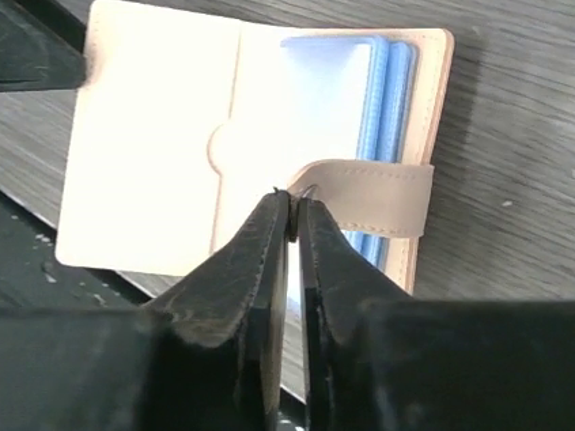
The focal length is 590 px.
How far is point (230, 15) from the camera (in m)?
0.251
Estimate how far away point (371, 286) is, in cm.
9.0
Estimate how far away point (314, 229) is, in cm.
11.8
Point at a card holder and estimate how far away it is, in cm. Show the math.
Pixel: (180, 157)
Endpoints: (73, 131), (429, 163)
Apparent size = sqrt((429 - 73)^2 + (163 - 131)^2) = 357 px
Actual size ≈ 12.8 cm
Depth = focal length * actual size / apparent size = 590 * 12.8 / 357 = 21.2 cm
